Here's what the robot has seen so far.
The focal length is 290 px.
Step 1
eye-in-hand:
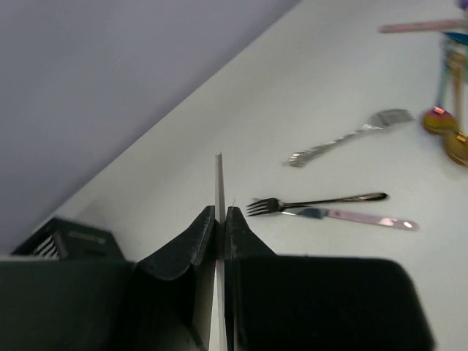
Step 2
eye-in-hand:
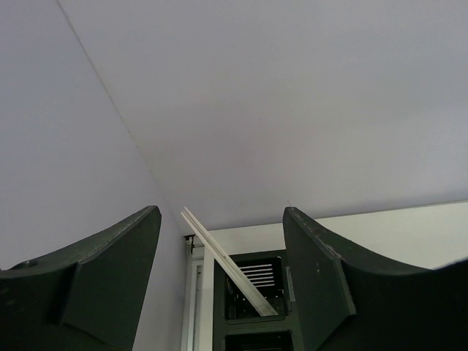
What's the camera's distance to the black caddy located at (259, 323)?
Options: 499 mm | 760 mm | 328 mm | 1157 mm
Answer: 328 mm
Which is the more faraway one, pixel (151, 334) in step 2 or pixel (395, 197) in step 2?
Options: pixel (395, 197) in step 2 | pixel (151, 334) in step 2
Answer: pixel (395, 197) in step 2
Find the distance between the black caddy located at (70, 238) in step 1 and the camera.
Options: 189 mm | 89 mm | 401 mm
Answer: 401 mm
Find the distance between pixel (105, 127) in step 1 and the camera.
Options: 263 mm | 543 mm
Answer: 543 mm
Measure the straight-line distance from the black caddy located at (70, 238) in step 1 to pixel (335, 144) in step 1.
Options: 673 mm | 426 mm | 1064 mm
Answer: 426 mm
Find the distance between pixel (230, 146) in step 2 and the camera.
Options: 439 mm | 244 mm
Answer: 439 mm
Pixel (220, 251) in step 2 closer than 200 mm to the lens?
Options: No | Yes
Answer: No
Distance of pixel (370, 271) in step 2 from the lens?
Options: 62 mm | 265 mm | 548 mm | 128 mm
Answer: 62 mm
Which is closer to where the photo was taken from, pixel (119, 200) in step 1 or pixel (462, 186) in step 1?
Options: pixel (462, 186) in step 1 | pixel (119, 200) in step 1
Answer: pixel (462, 186) in step 1
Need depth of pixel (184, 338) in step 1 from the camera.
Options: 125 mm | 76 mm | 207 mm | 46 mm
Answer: 76 mm
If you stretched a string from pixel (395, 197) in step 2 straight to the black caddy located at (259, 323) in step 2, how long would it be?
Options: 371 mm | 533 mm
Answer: 371 mm
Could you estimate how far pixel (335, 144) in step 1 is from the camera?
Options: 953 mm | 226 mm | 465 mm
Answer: 465 mm
